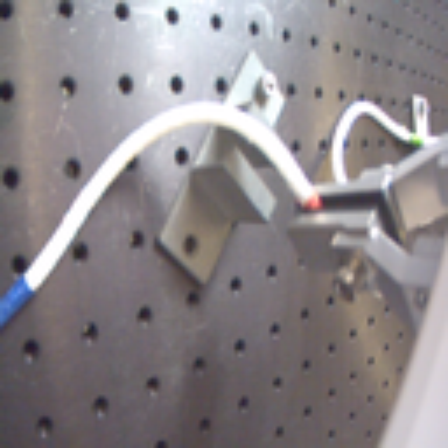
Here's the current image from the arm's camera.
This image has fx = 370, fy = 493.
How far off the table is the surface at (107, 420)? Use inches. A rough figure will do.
approximately 0 in
